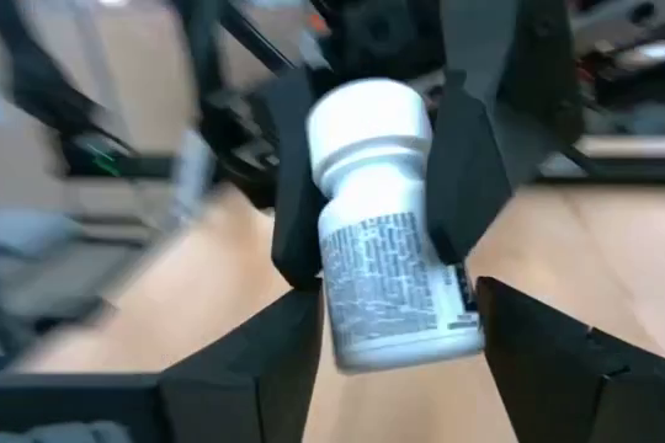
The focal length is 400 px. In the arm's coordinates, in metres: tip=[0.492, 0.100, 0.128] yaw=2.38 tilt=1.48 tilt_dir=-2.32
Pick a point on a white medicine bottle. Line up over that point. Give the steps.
White medicine bottle: pixel (388, 271)
Spot straight below the gripper: (399, 291)
Error right in the image ≈ -0.003 m
Error up in the image ≈ -0.019 m (as if seen from straight overhead; perspective puts the point's pixel above the landing spot)
Image right, in the arm's axes = (cos(yaw), sin(yaw)) = (cos(2.38), sin(2.38)) = (-0.724, 0.690)
Image up, in the arm's axes = (-sin(yaw), cos(yaw)) = (-0.690, -0.724)
Move = error right · image right + error up · image up = -0.003 · (-0.724, 0.690) + (-0.019) · (-0.690, -0.724) = (0.015, 0.012) m
Goal = tip + move = (0.492, 0.100) + (0.015, 0.012) = (0.507, 0.112) m
Length of the move = √(0.015² + 0.012²) = 0.019 m
Already lined up (within 0.02 m)? 0.019 < 0.02, so yes
